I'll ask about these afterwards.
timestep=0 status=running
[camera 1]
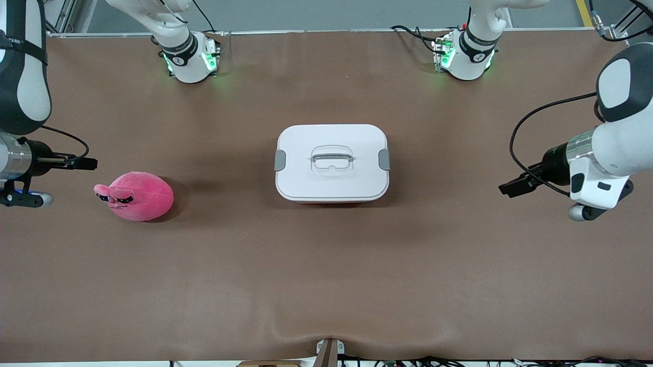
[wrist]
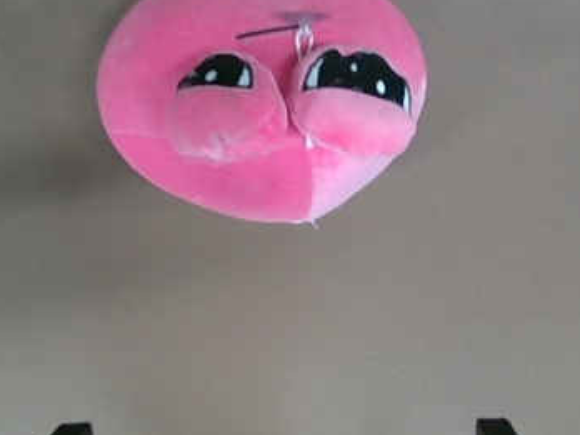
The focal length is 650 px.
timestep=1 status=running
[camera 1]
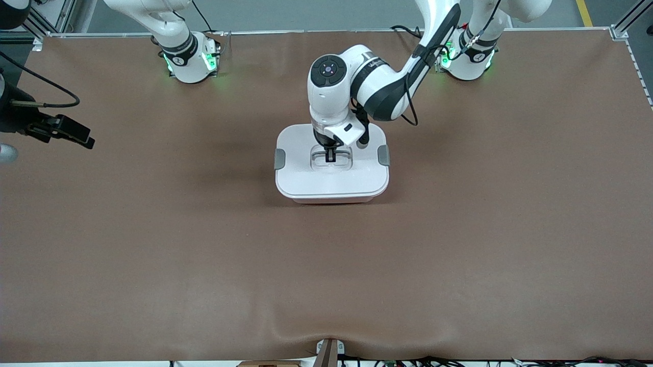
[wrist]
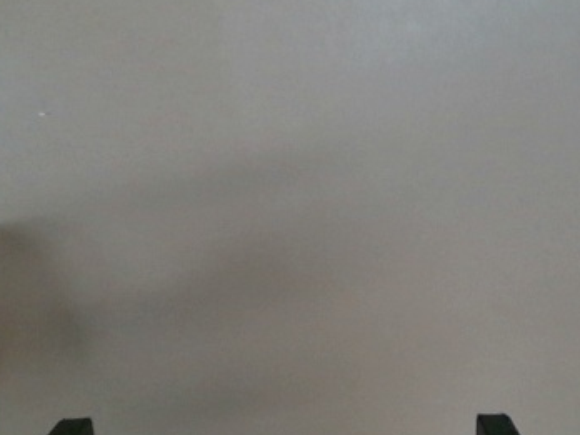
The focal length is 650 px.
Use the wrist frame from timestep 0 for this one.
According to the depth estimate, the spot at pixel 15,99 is 44.2 cm from the camera.
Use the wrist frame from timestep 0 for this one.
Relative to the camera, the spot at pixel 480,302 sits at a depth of 54.8 cm.
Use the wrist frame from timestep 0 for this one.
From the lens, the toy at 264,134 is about 25.6 cm away.
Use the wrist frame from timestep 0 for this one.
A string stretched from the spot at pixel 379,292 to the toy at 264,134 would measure 30.9 cm.
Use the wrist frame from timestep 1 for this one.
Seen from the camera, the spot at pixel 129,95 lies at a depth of 59.5 cm.
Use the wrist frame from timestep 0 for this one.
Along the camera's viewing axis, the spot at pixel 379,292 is 53.7 cm out.
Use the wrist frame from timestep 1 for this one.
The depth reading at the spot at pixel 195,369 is 65.5 cm.
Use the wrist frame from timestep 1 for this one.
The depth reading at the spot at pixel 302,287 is 62.7 cm.
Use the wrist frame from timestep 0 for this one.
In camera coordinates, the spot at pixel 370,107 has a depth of 27.0 cm.
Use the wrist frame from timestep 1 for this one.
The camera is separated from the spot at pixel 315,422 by 66.0 cm.
